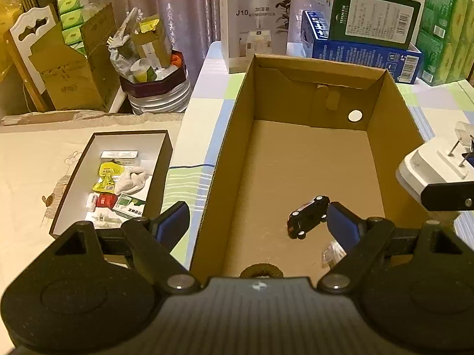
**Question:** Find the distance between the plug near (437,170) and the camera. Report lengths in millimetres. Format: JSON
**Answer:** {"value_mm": 154}

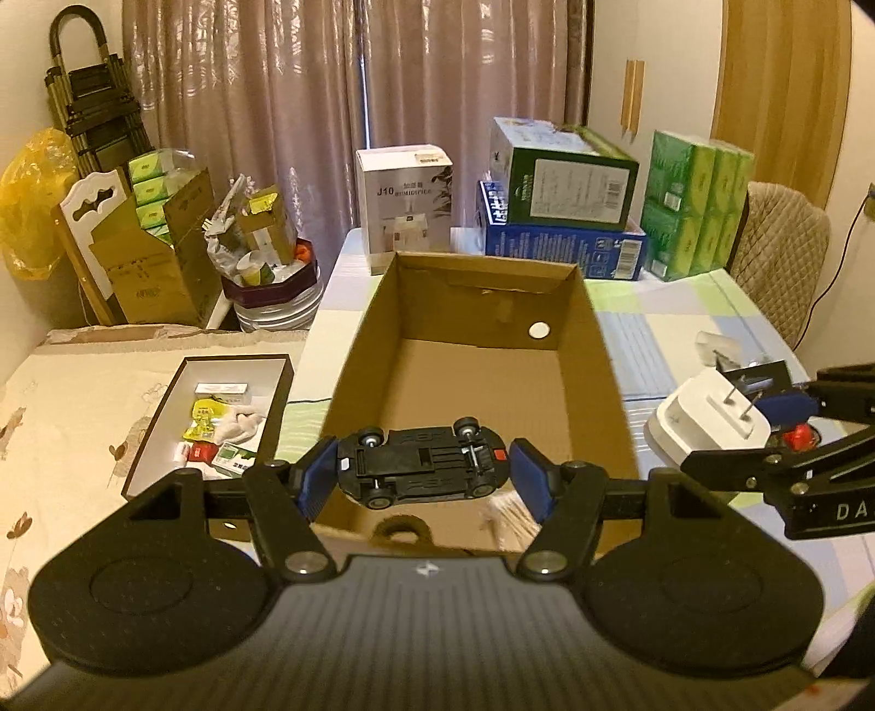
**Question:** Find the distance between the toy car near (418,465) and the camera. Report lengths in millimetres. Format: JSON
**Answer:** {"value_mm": 133}

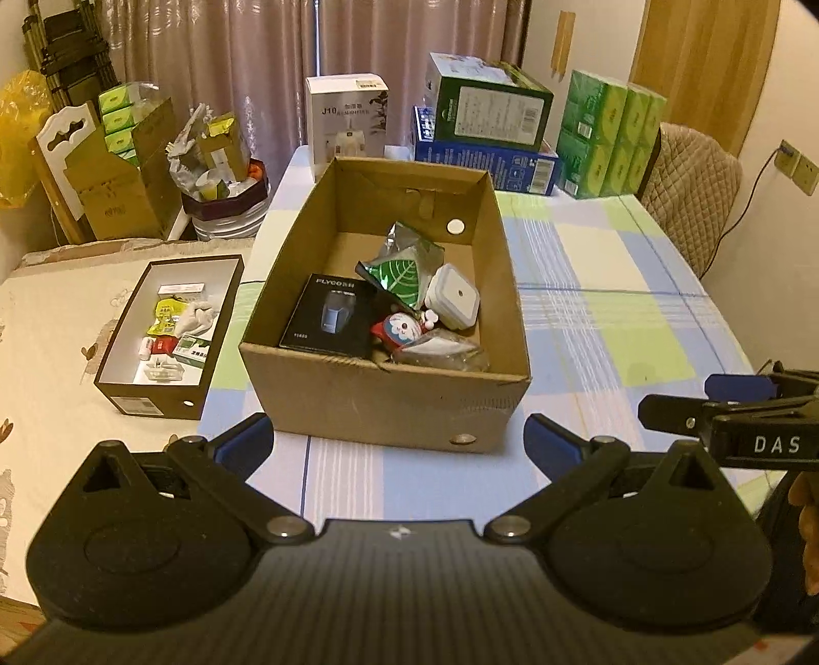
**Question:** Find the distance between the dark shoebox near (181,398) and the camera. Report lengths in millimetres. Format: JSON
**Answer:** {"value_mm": 566}

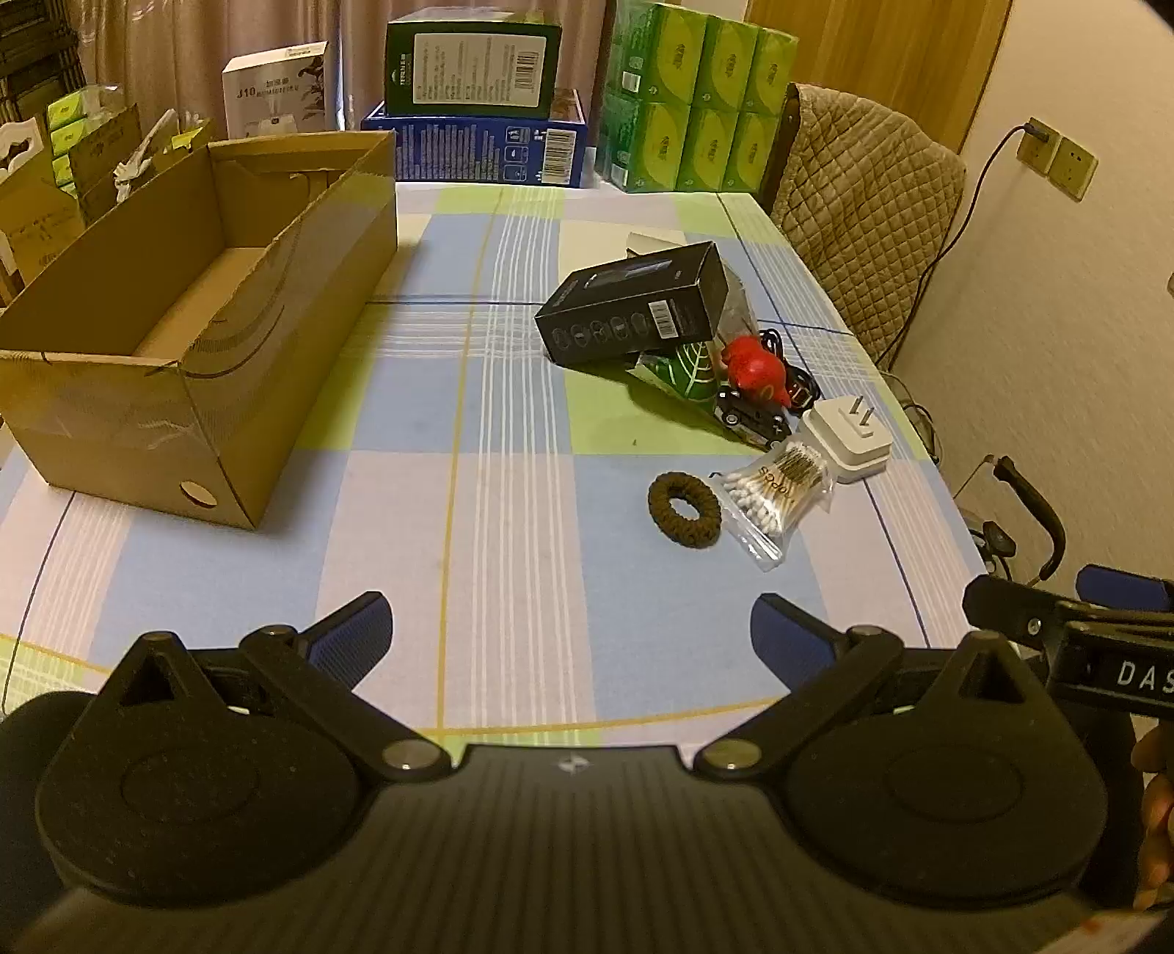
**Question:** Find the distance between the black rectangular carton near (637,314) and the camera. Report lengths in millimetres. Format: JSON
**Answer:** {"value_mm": 356}

